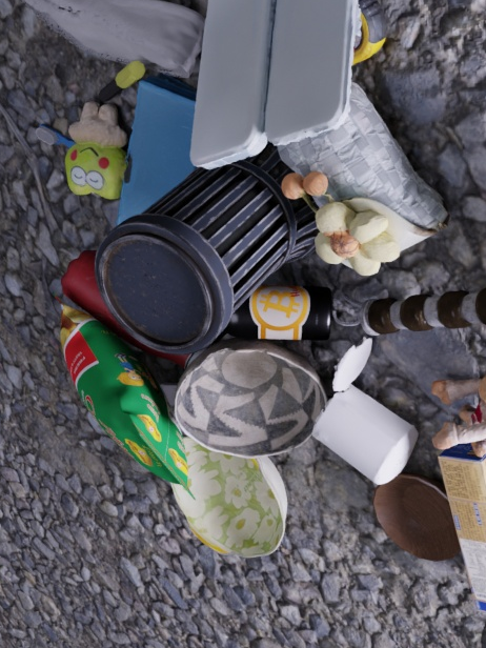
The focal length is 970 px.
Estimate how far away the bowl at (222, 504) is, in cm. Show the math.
Edges: (184, 436), (276, 550)
Actual span parallel to the image plane: about 19.3 cm
Apparent span = sqrt((276 - 184)^2 + (550 - 436)^2) = 146 px
Distance from the camera = focal length * actual span / apparent span = 970 * 19.3 / 146 = 128.2 cm
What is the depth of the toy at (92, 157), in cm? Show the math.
Edges: (93, 101), (82, 196)
Actual span parallel to the image plane: about 11.4 cm
Apparent span = sqrt((93 - 82)^2 + (196 - 101)^2) = 96 px
Distance from the camera = focal length * actual span / apparent span = 970 * 11.4 / 96 = 115.2 cm
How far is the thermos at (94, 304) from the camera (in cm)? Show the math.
Edges: (78, 255), (180, 367)
Actual span parallel to the image plane: about 19.2 cm
Apparent span = sqrt((180 - 78)^2 + (367 - 255)^2) = 151 px
Distance from the camera = focal length * actual span / apparent span = 970 * 19.2 / 151 = 123.3 cm
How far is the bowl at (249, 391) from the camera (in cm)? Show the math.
Edges: (173, 398), (326, 398)
Actual span parallel to the image plane: about 18.1 cm
Apparent span = 326 - 173 = 153 px
Distance from the camera = focal length * actual span / apparent span = 970 * 18.1 / 153 = 114.8 cm
